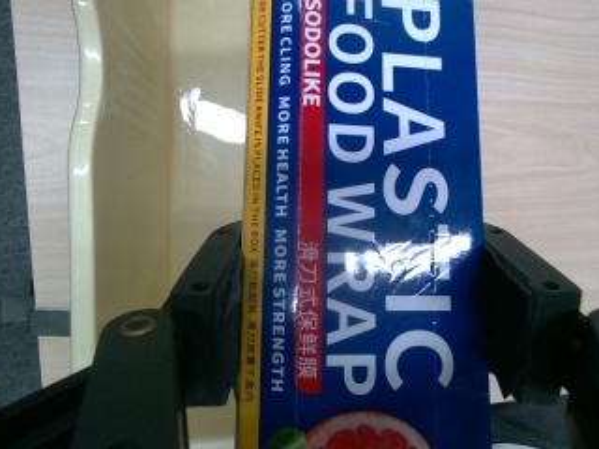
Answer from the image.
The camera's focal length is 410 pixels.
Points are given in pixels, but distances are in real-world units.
What's the spatial distance between the spot at pixel [291, 362] and the spot at pixel [496, 167]?
350 millimeters.

Compute the depth of the bin at [87, 169] in camera coordinates.
174 millimeters.

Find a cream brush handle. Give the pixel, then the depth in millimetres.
Not in the image.

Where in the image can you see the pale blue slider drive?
Not found.

How far is the plastic wrap box at [367, 216] to the spot at pixel [377, 251]?
8 millimeters.

